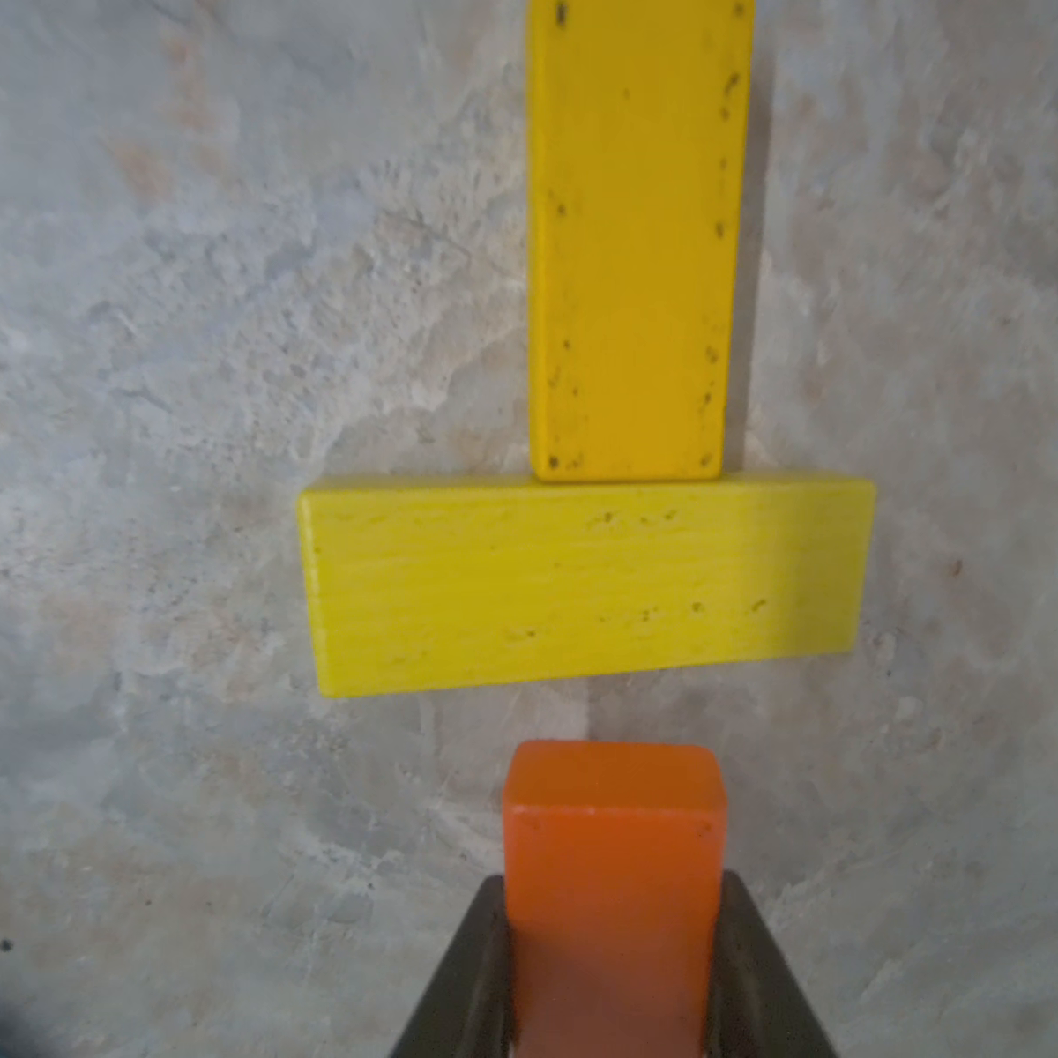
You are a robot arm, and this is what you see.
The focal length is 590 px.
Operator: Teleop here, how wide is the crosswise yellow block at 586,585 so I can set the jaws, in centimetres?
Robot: I'd put it at 2.9 cm.
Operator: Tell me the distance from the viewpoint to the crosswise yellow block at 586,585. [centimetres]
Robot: Somewhere near 9.4 cm.
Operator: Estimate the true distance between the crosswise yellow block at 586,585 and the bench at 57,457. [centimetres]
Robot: Straight line: 7.9 cm.
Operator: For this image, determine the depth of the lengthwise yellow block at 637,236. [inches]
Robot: Depth: 3.3 in.
